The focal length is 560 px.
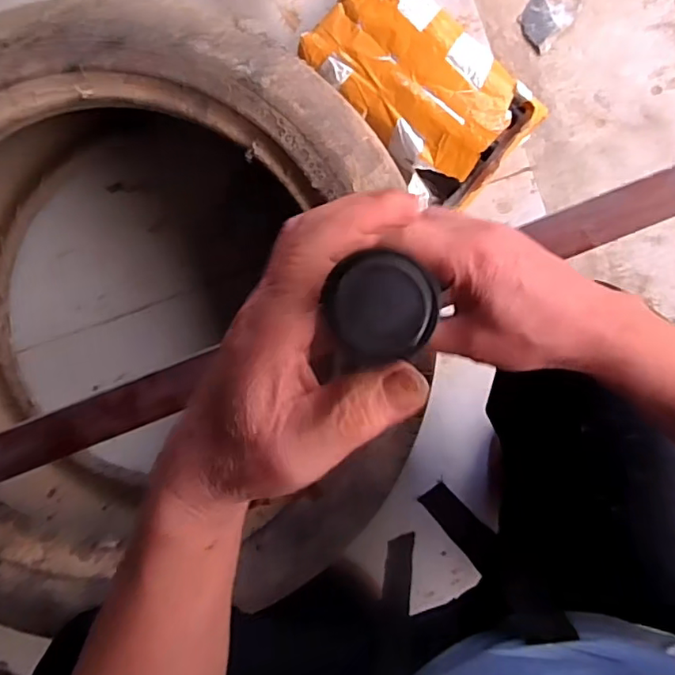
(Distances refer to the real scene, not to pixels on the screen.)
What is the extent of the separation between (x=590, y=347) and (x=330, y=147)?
0.305 m

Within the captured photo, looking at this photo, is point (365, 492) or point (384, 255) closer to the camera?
point (384, 255)

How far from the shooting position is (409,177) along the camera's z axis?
26.74 inches

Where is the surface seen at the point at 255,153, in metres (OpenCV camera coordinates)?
(-0.076, -0.175, 0.521)

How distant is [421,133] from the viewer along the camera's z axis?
652 mm

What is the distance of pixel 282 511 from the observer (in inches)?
22.58

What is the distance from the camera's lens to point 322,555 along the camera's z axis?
54.6 centimetres

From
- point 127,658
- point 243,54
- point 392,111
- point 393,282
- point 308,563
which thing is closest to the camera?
point 393,282

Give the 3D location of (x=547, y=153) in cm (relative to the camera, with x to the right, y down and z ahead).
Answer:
(31.5, -27.5, 78.7)

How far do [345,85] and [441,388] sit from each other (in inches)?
16.23

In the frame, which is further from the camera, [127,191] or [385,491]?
[127,191]

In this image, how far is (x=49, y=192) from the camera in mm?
738

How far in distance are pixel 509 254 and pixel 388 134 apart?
43.4cm

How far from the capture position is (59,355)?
0.767 meters

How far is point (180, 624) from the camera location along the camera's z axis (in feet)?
0.880

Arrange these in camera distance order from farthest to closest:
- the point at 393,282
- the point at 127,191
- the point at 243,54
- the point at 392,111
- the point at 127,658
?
the point at 127,191 → the point at 392,111 → the point at 243,54 → the point at 127,658 → the point at 393,282

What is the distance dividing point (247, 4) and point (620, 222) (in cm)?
55.0

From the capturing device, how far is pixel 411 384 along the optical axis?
20.9 cm

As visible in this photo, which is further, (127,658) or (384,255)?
(127,658)

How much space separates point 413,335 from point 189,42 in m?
0.440

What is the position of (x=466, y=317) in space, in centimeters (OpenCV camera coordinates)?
(7.1, -1.1, 29.9)

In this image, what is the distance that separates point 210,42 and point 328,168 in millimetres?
154

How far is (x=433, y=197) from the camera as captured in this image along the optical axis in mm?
697
